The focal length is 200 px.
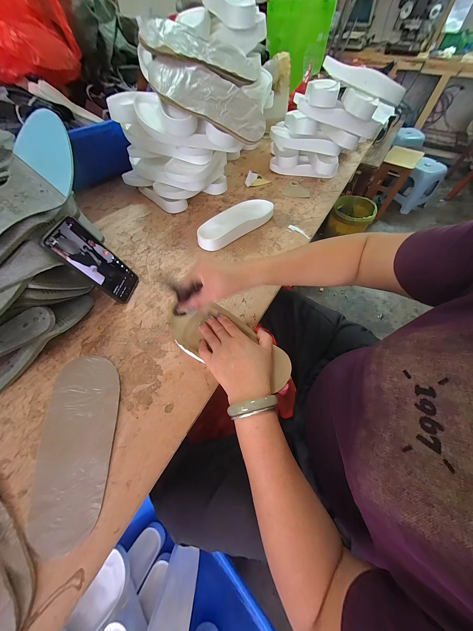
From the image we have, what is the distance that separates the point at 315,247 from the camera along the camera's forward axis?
0.359 meters

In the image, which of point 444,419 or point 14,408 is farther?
point 14,408

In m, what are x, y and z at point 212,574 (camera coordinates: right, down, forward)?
(-0.071, 0.773, 0.604)

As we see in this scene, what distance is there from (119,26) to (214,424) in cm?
127.1

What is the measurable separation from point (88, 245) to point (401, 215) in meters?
2.404

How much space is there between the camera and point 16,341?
1.104 feet

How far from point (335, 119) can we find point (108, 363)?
834 mm

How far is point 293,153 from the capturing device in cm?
72.2

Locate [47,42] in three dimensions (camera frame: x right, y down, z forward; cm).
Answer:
(-43.6, -63.1, 46.8)

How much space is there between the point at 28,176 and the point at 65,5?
564mm

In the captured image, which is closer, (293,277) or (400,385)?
(400,385)

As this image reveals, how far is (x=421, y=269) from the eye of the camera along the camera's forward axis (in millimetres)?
249

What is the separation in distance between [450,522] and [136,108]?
75.0 centimetres

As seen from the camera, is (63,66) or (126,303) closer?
(126,303)

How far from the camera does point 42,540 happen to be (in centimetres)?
24.7

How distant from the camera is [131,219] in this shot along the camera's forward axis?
23.24 inches

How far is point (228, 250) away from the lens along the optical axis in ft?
1.713

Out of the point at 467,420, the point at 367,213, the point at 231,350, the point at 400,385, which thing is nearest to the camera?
the point at 467,420

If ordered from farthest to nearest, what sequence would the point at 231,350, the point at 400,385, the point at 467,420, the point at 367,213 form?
1. the point at 367,213
2. the point at 231,350
3. the point at 400,385
4. the point at 467,420

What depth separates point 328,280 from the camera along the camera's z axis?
368 millimetres

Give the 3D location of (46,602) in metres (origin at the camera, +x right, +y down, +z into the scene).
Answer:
(-0.209, 0.316, 0.223)

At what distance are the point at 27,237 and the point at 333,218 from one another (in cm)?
151.6

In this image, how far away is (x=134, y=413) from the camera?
322 millimetres
